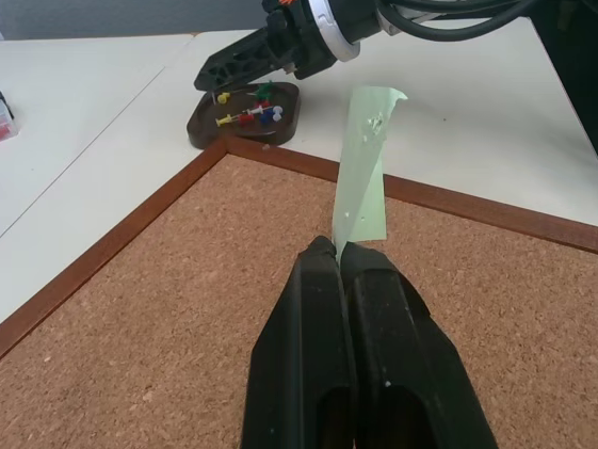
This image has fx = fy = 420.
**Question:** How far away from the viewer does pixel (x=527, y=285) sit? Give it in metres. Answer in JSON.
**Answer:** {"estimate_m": 0.193}

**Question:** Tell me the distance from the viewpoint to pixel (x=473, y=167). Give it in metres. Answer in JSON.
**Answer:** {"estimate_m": 0.265}

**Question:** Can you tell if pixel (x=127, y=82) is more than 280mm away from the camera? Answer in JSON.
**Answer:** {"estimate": true}

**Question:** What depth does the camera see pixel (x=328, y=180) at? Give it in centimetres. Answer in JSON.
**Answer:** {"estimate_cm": 26.6}

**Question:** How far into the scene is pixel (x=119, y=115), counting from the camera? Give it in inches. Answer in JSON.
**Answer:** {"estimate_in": 14.6}

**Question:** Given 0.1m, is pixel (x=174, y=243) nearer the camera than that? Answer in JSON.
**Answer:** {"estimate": false}

